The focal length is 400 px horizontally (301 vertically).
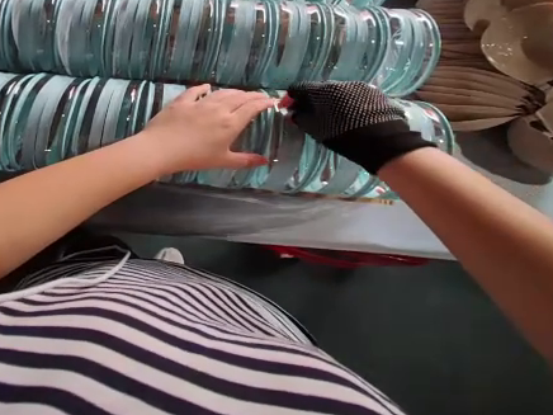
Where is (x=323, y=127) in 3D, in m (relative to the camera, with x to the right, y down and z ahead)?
(0.044, -0.098, 0.396)

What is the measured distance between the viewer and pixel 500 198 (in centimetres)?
35.5

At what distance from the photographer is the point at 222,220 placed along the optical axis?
0.608 m

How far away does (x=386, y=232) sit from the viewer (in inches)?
28.72

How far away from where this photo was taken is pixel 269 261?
1.489 metres

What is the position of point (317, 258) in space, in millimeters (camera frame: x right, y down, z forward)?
(98, 180, 1375)

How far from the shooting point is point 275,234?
2.180 ft

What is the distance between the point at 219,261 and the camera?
1.419 m

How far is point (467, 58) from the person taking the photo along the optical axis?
2.404ft

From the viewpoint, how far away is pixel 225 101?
0.399 m

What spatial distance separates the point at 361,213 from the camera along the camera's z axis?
28.76 inches

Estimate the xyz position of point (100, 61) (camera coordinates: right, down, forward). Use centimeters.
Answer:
(-20.7, -23.0, 42.4)

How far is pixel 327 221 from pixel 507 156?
365 mm
